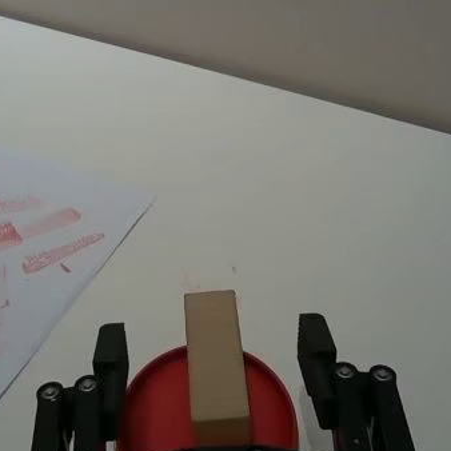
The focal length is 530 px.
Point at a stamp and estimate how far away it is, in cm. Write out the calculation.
Location: (214, 375)
Edges: (188, 370), (244, 365)
Apparent size = √((244 - 188)² + (370 - 365)²) = 56 px
Real size ≈ 1.6 cm
Distance = focal length · real size / apparent size = 530 · 1.6 / 56 = 15.1 cm
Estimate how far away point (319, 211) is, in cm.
29.2
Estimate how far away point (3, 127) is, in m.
0.34
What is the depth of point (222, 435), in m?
0.14
